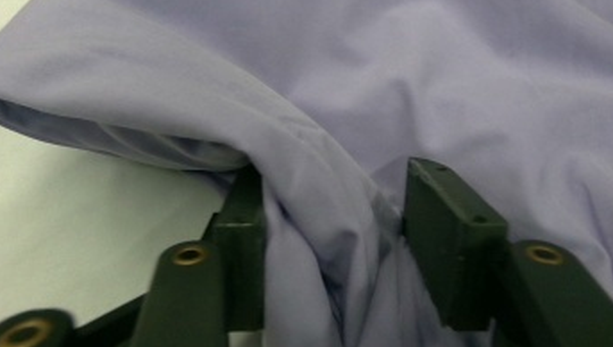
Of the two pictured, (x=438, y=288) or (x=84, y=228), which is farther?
(x=84, y=228)

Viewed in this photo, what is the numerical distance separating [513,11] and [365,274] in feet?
0.261

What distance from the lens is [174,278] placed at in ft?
0.200

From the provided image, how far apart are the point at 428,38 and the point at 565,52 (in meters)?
0.038

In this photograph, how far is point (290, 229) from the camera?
3.16 inches

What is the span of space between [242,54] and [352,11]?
3.1 cm

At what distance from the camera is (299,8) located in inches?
3.70

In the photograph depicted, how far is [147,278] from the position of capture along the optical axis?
0.341 feet

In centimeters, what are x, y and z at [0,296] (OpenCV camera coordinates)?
(-7.8, 3.1, 9.9)

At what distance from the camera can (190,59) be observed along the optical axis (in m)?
0.081

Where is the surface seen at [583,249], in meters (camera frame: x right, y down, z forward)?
(0.060, 0.016, 0.083)

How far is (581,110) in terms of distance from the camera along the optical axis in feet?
0.314

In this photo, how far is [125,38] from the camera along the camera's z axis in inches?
3.13

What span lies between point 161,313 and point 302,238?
34 millimetres

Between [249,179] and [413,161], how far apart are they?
0.036 meters

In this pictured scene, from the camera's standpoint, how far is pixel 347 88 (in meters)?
0.093

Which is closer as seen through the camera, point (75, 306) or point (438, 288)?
point (438, 288)

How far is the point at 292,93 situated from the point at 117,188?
0.200 ft

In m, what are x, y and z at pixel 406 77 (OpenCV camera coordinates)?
(0.024, -0.023, 0.094)

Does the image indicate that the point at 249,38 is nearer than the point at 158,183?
Yes

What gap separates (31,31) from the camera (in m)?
0.078
